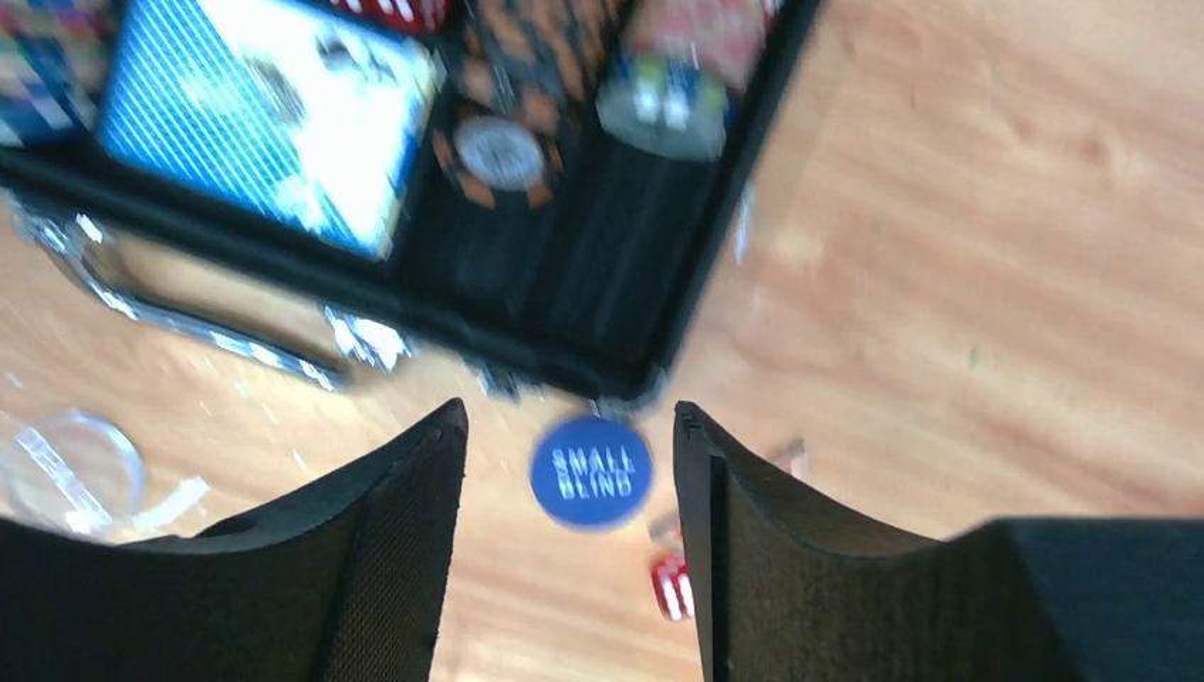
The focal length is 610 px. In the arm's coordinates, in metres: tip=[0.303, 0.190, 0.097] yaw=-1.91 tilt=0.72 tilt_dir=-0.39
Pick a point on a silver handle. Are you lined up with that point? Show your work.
Silver handle: pixel (369, 344)
Where the gripper would land if it went straight down: (572, 374)
Gap right in the picture ~ -0.066 m
Gap up in the picture ~ 0.010 m
Picture right, in the arm's axes = (cos(yaw), sin(yaw)) = (cos(-1.91), sin(-1.91)) = (-0.333, -0.943)
Picture up, in the arm's axes = (-sin(yaw), cos(yaw)) = (0.943, -0.333)
Move = gap right * picture right + gap up * picture up = -0.066 * (-0.333, -0.943) + 0.010 * (0.943, -0.333) = (0.031, 0.059) m
Target = tip + move = (0.303, 0.190) + (0.031, 0.059) = (0.334, 0.249) m
Length of the move = sqrt(0.031**2 + 0.059**2) = 0.067 m
Lined up (within 0.02 m)? 0.067 >= 0.02, so no
